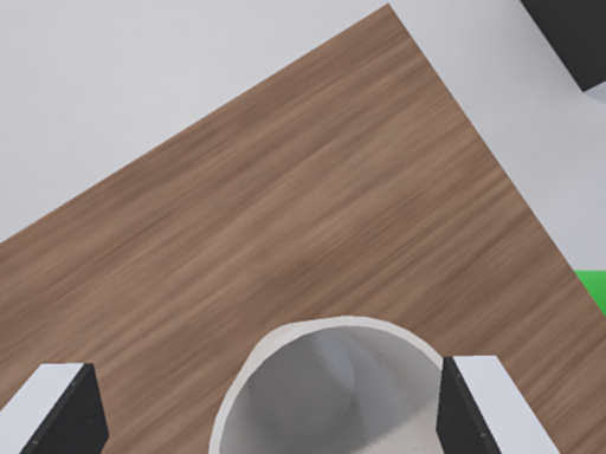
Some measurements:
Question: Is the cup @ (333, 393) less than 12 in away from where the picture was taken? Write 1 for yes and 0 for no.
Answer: 1

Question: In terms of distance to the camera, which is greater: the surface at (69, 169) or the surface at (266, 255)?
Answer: the surface at (69, 169)

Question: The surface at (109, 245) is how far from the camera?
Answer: approx. 9.0 in

